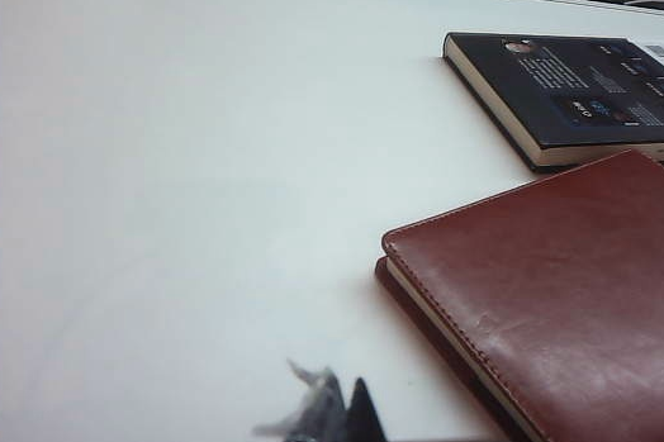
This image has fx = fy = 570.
How much more must the gripper move forward for its fingers to be level with the black book? No need to be exact.
35cm
Can you confirm the black book lies to the right of the end effector? True or false?
True
